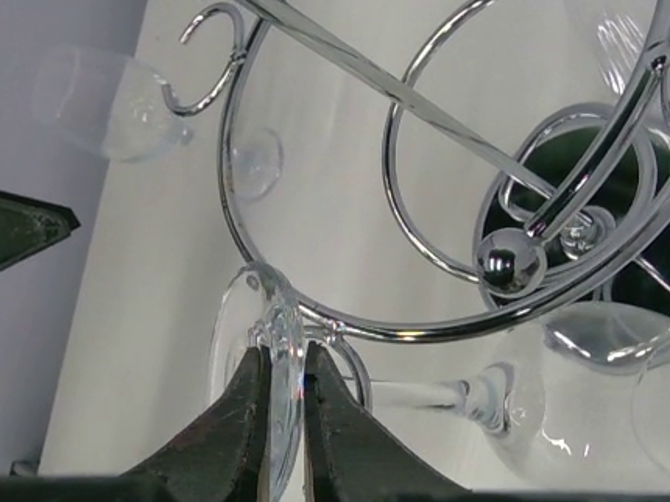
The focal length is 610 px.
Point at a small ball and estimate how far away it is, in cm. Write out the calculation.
Pixel: (511, 259)
Edge pixels: (500, 230), (521, 295)
Apparent span = √((521 - 500)² + (295 - 230)²) = 68 px
Real span ≈ 1.3 cm
Depth = focal length · real span / apparent span = 610 · 1.3 / 68 = 11.7 cm
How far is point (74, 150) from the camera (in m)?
0.770
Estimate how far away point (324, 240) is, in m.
0.490
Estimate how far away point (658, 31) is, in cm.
11.1
